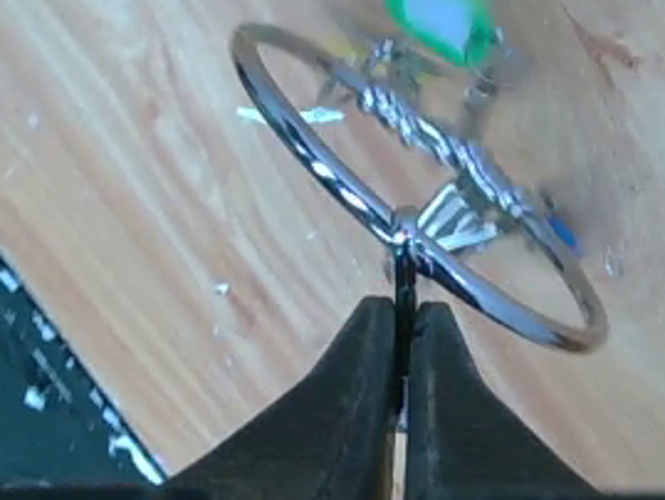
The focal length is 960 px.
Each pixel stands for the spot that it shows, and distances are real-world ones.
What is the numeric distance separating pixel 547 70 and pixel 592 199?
0.042m

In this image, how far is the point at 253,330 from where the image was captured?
328 mm

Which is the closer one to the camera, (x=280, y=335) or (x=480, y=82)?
(x=480, y=82)

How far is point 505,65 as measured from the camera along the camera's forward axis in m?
0.289

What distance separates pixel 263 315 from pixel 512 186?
94 millimetres

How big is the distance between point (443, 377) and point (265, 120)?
0.681 ft

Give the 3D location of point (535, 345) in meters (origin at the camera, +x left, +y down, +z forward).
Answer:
(-0.066, 0.031, 0.307)

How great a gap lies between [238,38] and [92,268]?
0.094 metres

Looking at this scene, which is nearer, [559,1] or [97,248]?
[559,1]

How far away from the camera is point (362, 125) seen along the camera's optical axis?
11.93 inches

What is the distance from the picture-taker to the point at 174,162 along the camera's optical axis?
0.320 metres

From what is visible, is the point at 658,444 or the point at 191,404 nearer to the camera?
the point at 658,444

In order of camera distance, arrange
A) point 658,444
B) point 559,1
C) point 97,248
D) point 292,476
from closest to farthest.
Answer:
point 292,476
point 559,1
point 658,444
point 97,248

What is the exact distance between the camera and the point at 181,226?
32.4 centimetres

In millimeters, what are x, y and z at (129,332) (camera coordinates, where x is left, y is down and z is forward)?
(67, 28, 338)

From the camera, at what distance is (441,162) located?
11.84 inches

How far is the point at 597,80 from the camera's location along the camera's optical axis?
28.5 centimetres

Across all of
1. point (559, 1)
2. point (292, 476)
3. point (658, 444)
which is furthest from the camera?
point (658, 444)

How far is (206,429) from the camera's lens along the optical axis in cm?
34.0

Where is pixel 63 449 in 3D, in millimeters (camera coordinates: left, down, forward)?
(93, 69, 354)

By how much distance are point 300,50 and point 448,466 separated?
231mm

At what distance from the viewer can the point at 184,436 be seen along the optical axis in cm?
34.3

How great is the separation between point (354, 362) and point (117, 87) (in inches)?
8.81
